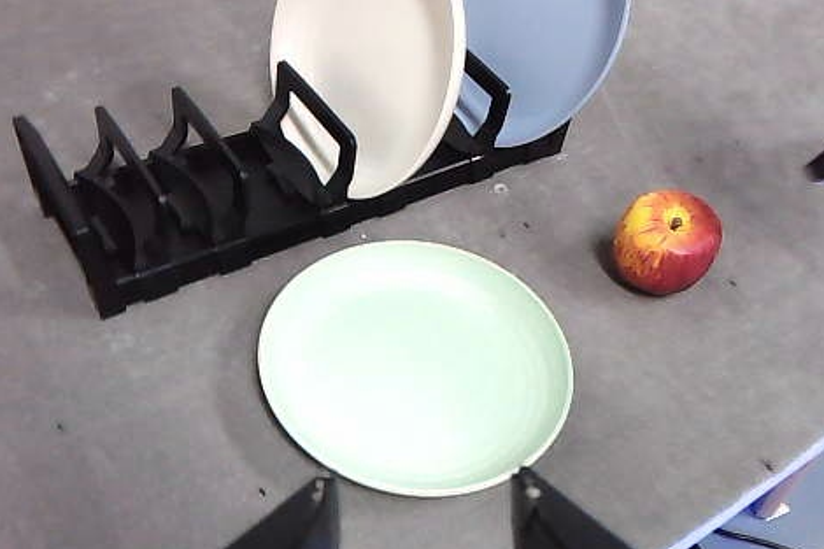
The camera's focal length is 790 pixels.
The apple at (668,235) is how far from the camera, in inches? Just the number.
22
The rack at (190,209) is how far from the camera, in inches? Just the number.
22
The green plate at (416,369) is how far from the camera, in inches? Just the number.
21
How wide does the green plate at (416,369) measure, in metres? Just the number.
0.20
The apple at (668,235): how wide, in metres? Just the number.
0.07
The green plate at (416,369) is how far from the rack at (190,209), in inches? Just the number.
8
